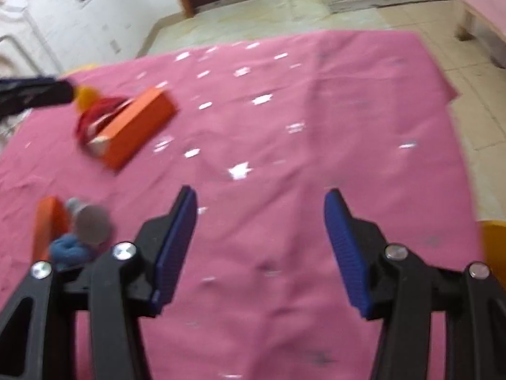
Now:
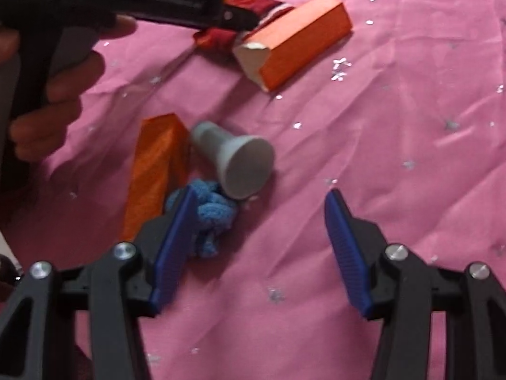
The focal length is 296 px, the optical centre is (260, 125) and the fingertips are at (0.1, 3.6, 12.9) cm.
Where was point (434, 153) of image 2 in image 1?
[222, 197]
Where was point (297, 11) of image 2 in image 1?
[134, 104]
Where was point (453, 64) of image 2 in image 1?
[256, 116]
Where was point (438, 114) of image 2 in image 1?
[230, 165]
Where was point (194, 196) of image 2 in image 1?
[54, 249]
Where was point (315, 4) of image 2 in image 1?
[146, 95]
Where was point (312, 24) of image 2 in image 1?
[140, 114]
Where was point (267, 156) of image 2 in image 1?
[103, 216]
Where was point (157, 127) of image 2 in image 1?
[45, 206]
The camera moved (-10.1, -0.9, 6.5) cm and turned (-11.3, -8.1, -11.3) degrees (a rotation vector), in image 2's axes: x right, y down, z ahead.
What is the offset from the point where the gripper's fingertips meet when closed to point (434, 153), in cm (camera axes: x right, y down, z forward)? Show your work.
Same point in image 1: (222, 197)
Lens distortion: too large to triangulate
Estimated depth ~ 14.3 cm
Right of the camera ~ 9.7 cm
Down from the camera ~ 1.6 cm
From the fingertips = (right, down, depth) - fingertips = (9.7, 1.6, 14.3) - (0.1, 3.6, 12.9) = (9.6, -2.0, 1.4) cm
If I closed now, would that point be between the fingertips? no
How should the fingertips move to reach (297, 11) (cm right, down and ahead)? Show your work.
Same point in image 1: (134, 104)
Lens distortion: too large to triangulate
Estimated depth ~ 20.8 cm
Right of the camera ~ 2.8 cm
Down from the camera ~ -8.5 cm
From the fingertips = (right, down, depth) - fingertips = (2.8, -8.5, 20.8) - (0.1, 3.6, 12.9) = (2.7, -12.1, 7.9) cm
If I closed now, would that point be between the fingertips? no
